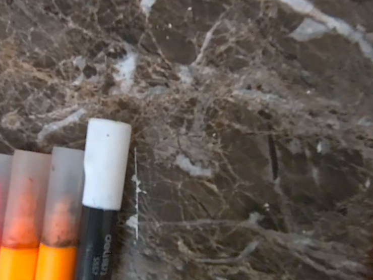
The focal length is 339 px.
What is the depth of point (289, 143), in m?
0.134
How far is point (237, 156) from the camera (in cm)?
13.6
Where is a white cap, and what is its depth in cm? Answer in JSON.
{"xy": [107, 164], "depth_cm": 12.7}
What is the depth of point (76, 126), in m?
0.143
